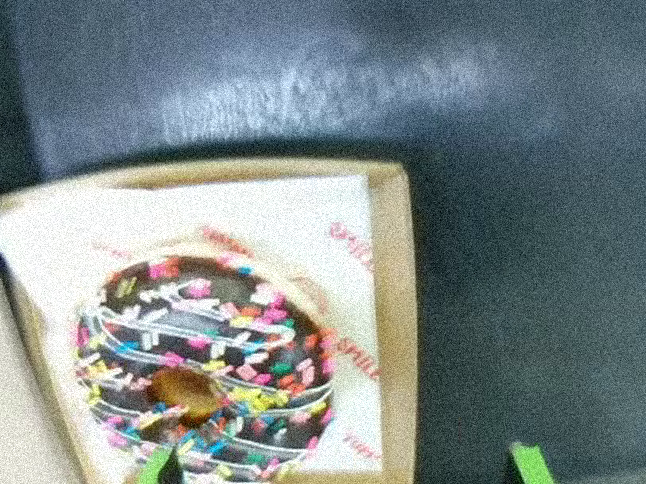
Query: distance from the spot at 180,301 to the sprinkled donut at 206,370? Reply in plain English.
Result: approx 24 mm
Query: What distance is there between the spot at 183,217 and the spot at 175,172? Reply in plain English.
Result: The distance is about 14 mm.
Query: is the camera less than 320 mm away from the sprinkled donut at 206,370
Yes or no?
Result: yes
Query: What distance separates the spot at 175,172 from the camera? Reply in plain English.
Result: About 170 mm.
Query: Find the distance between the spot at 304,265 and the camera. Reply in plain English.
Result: The spot at 304,265 sits about 178 mm away.
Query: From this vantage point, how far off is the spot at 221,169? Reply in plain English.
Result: Somewhere near 170 mm.
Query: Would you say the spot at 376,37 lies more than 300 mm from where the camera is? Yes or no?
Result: no
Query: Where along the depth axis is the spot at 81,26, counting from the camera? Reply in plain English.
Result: It's 185 mm away.
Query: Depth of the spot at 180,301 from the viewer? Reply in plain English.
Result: I'd say 173 mm.
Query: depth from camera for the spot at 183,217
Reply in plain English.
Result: Close to 175 mm.
